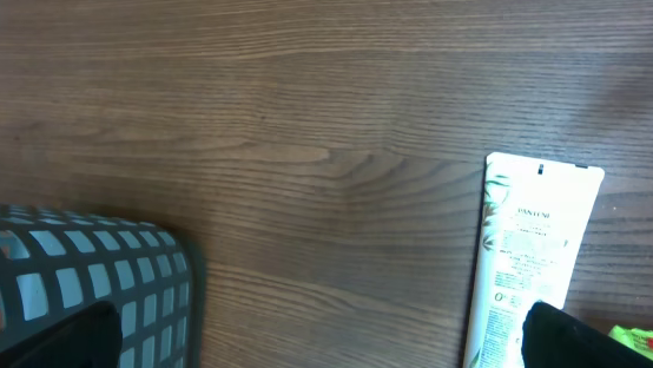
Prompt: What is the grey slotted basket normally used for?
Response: It is used for storing or carrying things.

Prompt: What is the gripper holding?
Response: Nothing

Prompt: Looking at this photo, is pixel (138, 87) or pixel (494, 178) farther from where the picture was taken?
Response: pixel (138, 87)

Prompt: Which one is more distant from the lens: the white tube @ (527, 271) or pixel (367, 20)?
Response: pixel (367, 20)

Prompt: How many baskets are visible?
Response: One

